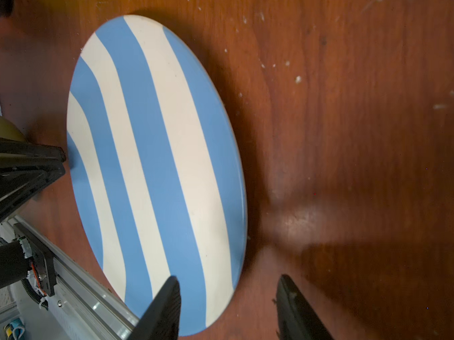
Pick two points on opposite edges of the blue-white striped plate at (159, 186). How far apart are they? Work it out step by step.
Actual size ≈ 18.6 cm
Edge pixels: (125, 16), (188, 334)
Size in the image = √((188 − 125)² + (334 − 16)²) = 324 px
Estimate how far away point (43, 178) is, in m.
0.204
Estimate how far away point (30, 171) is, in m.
0.195
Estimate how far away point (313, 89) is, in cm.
8.9
